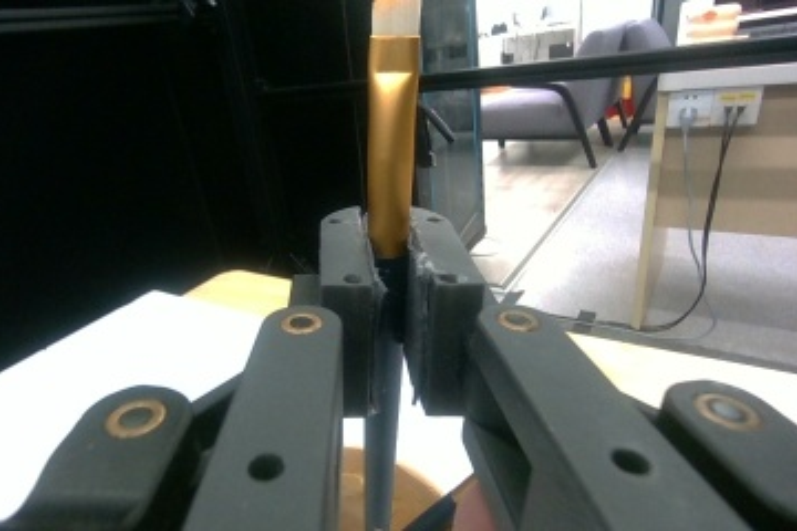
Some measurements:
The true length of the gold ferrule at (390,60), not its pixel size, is 4.7cm.
